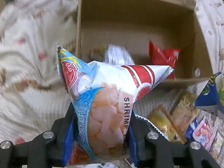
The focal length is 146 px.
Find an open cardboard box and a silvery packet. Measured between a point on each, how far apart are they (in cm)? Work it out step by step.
Open cardboard box: at (137, 18), depth ~ 34.5 cm
Silvery packet: at (118, 54), depth ~ 27.1 cm
Difference in the image plane ~ 11.9 cm
Depth difference = 34.5 - 27.1 = 7.4 cm
Distance = sqrt(difference in the image plane**2 + depth difference**2) = sqrt(11.9**2 + 7.4**2) = 14.0 cm
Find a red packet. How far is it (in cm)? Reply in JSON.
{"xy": [164, 56], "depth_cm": 28.9}
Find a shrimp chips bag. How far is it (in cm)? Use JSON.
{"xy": [106, 98], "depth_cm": 8.9}
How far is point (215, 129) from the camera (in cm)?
25.0
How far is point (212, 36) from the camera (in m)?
0.41
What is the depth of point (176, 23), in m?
0.35
